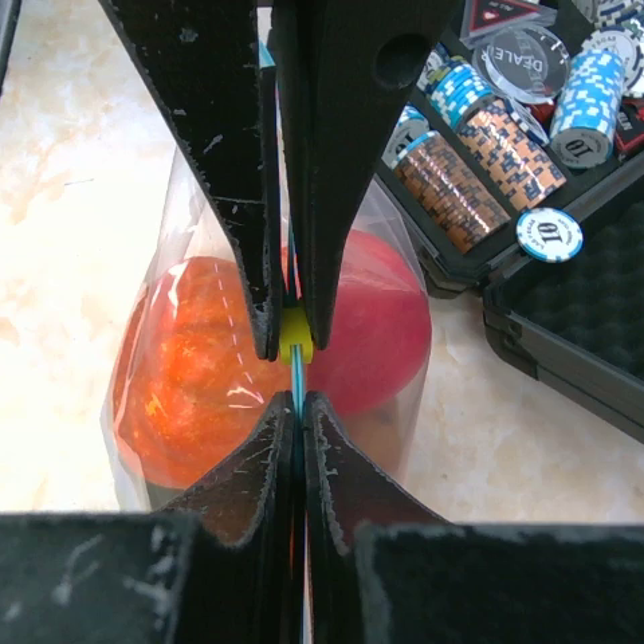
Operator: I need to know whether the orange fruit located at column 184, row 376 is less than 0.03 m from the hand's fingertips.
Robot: No.
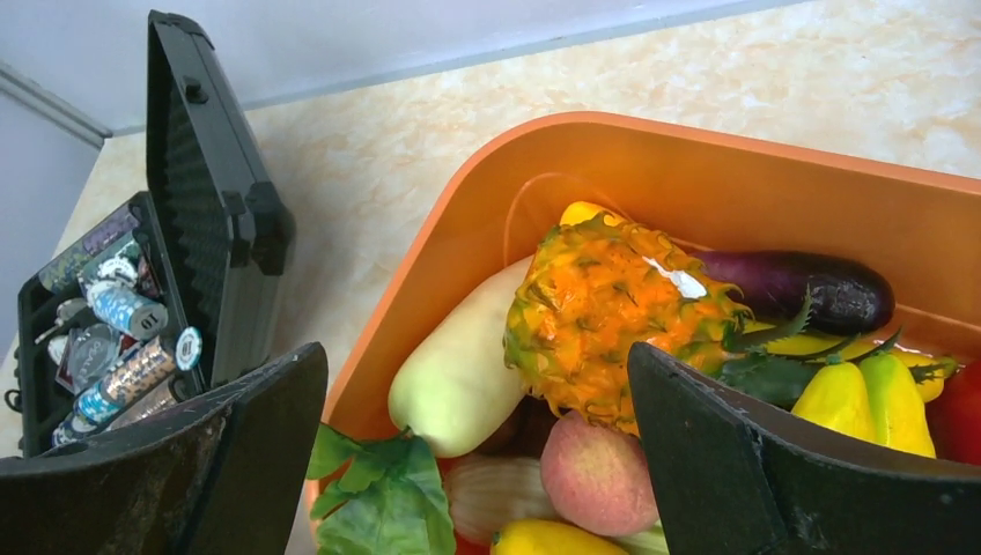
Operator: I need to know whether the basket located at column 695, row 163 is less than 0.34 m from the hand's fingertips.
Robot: Yes.
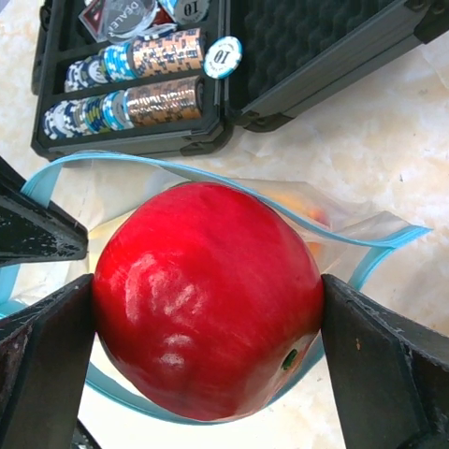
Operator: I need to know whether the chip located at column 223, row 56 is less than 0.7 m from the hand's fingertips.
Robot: Yes.
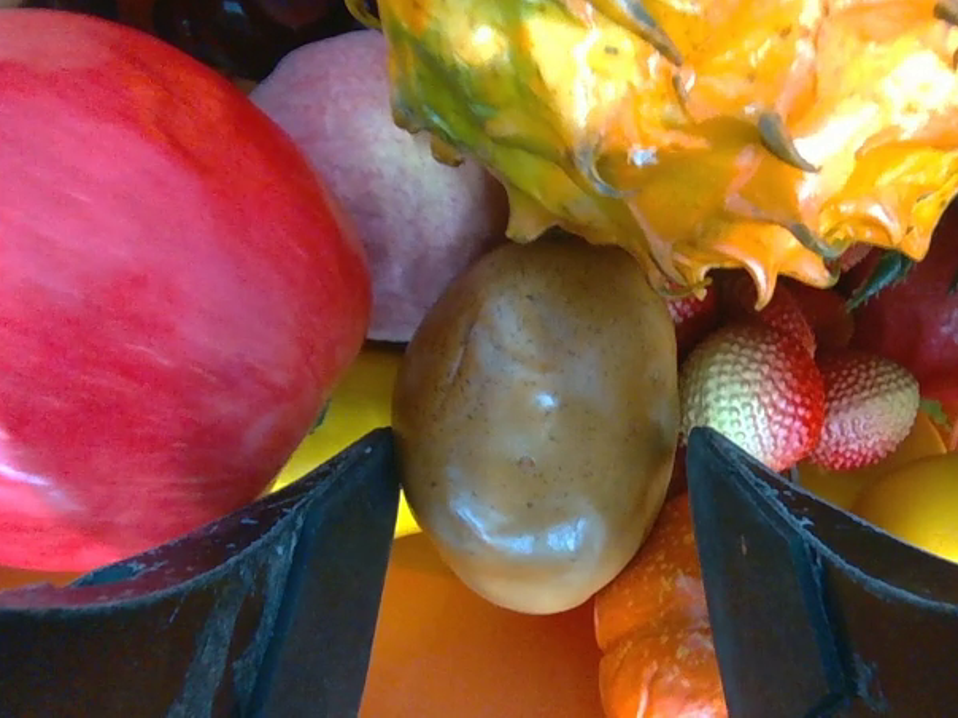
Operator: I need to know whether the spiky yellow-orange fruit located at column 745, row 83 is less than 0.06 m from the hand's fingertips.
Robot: No.
